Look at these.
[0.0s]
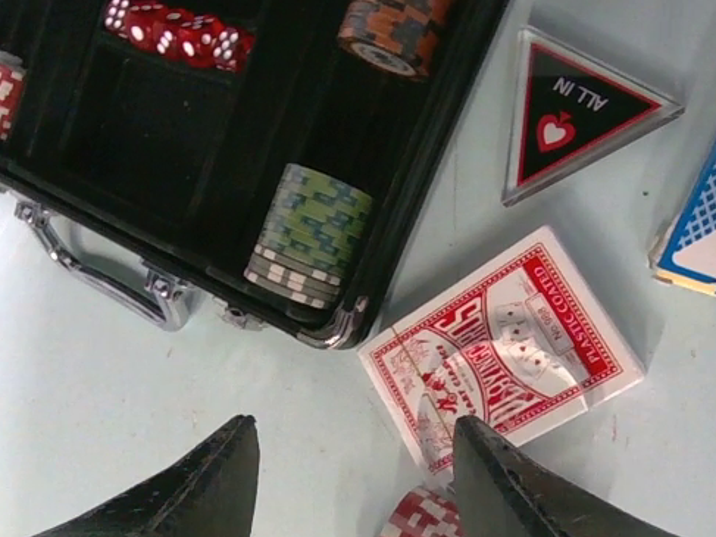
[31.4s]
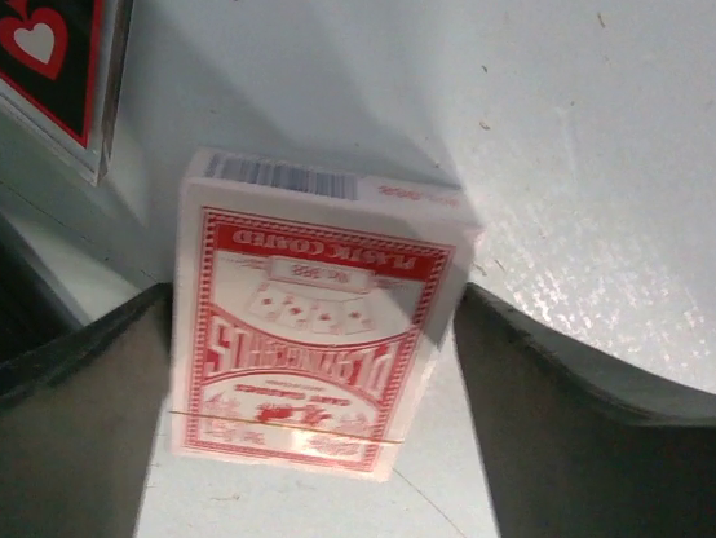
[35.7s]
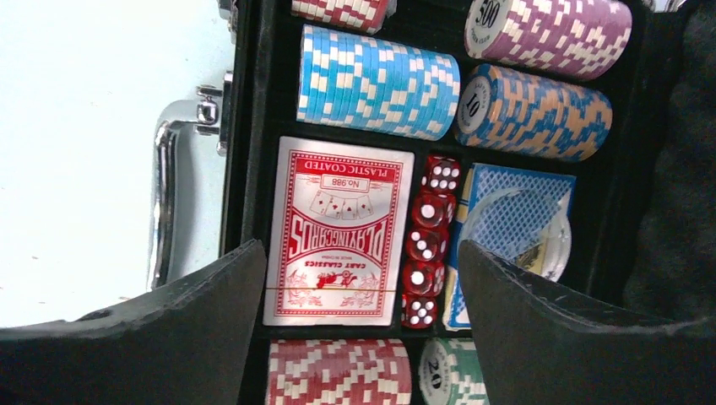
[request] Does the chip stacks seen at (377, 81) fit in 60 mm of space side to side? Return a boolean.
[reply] True
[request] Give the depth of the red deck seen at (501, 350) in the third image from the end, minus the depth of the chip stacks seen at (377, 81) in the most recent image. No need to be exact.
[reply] 86 mm
